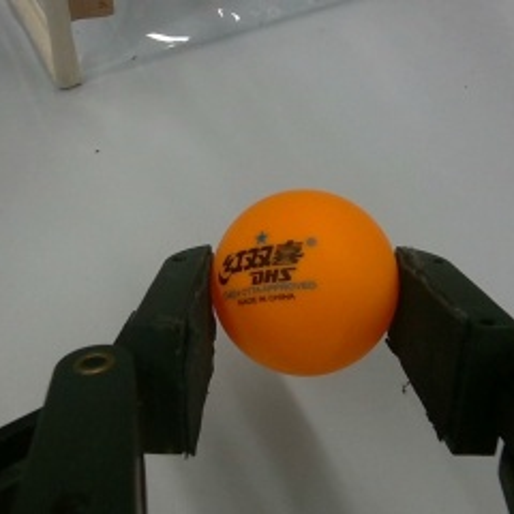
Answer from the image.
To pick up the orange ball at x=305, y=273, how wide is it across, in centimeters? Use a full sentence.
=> A grasp on the orange ball at x=305, y=273 requires a jaw opening of about 3.1 cm.
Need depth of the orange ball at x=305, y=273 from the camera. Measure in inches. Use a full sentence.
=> The orange ball at x=305, y=273 lies at roughly 2.7 in from the camera.
